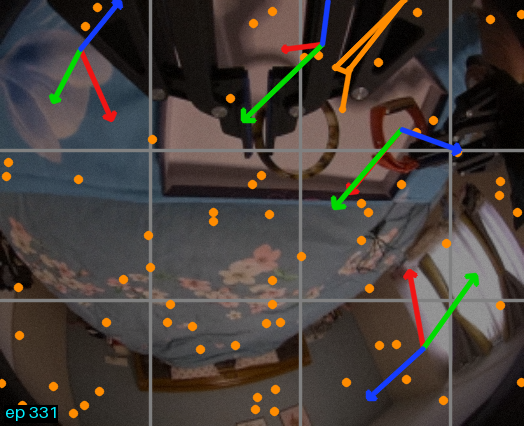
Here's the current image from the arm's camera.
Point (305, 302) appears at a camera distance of 29.4 in.
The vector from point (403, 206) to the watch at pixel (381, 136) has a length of 24.3 in.
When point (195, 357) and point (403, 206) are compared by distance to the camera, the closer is point (403, 206).
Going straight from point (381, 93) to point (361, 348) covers 117.1 in.
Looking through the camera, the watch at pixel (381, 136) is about 5.3 in away.
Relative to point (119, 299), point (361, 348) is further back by 54.4 in.
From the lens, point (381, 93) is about 6.5 in away.
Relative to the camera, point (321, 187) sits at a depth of 8.5 in.
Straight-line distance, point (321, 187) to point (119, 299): 27.4 in.
